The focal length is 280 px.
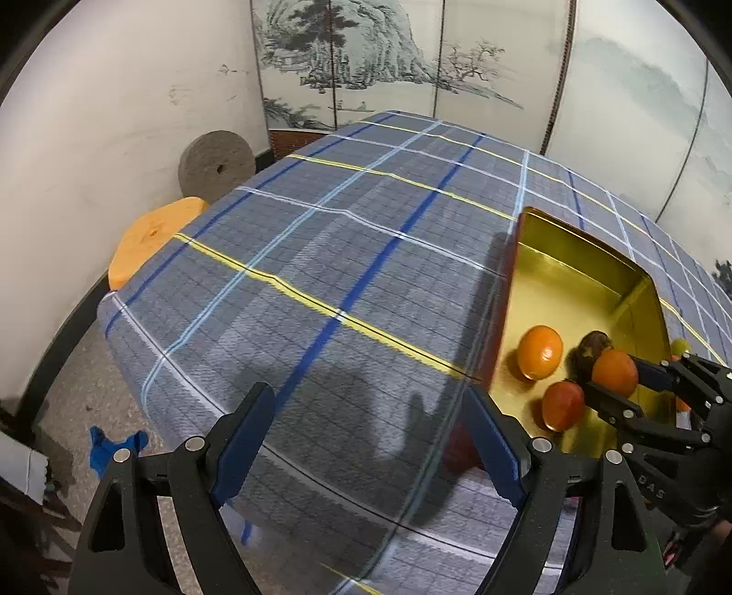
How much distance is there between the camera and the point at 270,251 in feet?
0.835

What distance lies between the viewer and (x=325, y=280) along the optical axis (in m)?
0.233

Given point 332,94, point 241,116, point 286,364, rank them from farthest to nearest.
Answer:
point 241,116, point 332,94, point 286,364

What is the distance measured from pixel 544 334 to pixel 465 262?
10.8cm

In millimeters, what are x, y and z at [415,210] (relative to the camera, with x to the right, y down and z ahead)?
(54, -109, 294)

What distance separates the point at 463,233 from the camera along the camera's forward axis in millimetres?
272

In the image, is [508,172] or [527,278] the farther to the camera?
[508,172]

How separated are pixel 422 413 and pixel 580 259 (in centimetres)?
23.3

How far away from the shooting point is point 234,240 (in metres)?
0.267

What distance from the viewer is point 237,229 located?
27.7 centimetres

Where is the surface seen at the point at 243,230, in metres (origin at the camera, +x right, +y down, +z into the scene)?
(-0.133, -0.085, 0.275)

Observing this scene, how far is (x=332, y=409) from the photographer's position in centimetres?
16.9

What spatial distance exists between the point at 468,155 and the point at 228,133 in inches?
53.02

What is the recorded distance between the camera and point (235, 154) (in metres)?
1.236

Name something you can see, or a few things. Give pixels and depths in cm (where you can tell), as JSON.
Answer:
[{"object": "tray", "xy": [572, 238], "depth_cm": 22.1}, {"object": "blue cloth", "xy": [100, 455]}, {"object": "grey stone wheel", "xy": [217, 165], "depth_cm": 118.5}, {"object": "held orange", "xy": [614, 372]}, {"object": "orange stool", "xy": [151, 238], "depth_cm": 53.2}]

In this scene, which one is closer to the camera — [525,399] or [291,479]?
[291,479]

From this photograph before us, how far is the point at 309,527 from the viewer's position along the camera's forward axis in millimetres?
123

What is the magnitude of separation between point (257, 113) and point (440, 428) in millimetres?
1794
